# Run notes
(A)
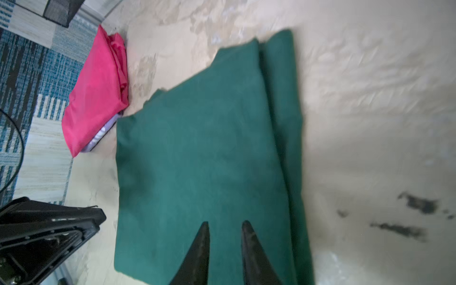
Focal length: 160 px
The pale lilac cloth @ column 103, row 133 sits 0.40 metres from the gripper's fingertips.
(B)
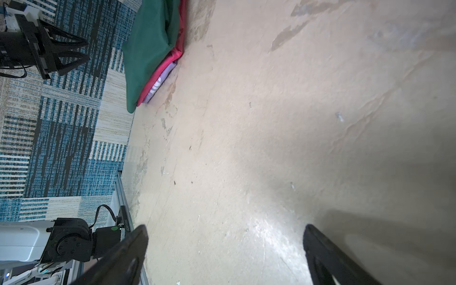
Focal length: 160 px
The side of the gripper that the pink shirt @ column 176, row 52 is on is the left.
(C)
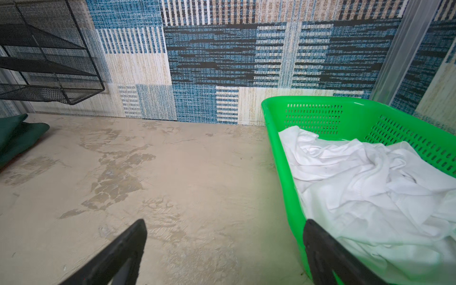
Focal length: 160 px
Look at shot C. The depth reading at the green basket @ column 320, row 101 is 0.38 metres.
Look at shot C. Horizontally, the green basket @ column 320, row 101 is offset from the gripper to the right.
